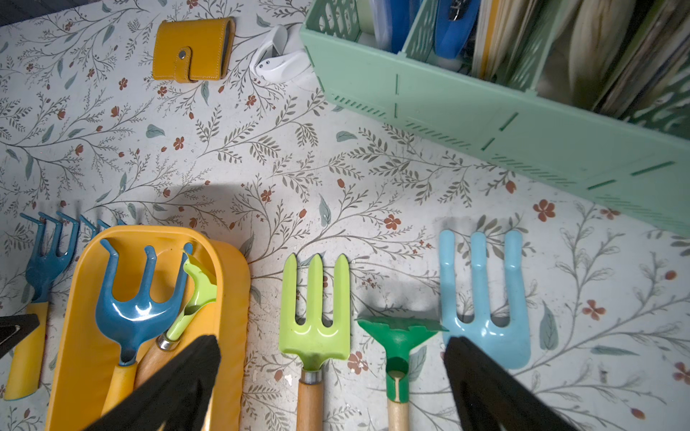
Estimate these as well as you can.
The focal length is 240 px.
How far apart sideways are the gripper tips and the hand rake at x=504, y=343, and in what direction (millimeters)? 138 millimeters right to line up with the hand rake at x=504, y=343.
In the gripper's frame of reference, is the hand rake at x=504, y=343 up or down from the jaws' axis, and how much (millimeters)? The TCP, moving up or down in the tool frame to center on the hand rake at x=504, y=343, needs to go 91 millimeters down.
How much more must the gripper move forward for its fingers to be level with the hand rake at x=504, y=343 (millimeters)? Roughly 71 millimeters.
